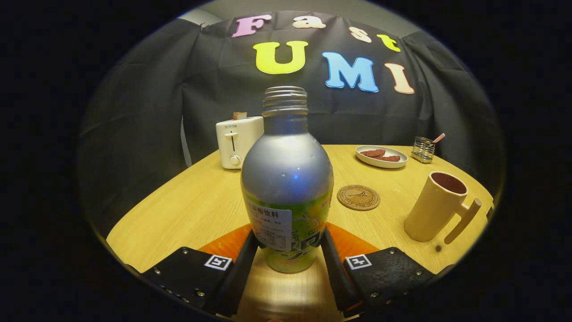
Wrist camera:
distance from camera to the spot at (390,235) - 5.9 in
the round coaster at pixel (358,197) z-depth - 9.6 in
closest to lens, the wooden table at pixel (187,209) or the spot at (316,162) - the spot at (316,162)
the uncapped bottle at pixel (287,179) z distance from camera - 3.0 in
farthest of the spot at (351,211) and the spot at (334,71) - the spot at (334,71)
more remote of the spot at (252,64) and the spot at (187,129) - the spot at (187,129)
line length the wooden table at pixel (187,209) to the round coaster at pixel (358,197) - 12.4 in
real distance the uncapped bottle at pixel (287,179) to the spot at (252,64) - 31.8 in
